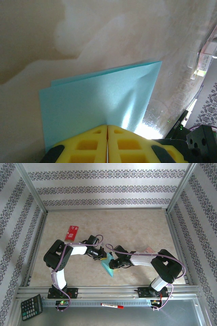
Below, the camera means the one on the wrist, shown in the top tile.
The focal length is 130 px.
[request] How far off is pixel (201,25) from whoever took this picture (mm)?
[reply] 178 mm.
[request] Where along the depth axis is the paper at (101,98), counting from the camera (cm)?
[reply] 7.8 cm.
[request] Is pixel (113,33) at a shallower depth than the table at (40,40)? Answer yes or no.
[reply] No.
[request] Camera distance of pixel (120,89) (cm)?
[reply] 8.9 cm.
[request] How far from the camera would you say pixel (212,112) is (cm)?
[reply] 59.5 cm.
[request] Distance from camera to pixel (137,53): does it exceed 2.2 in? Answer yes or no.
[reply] Yes.
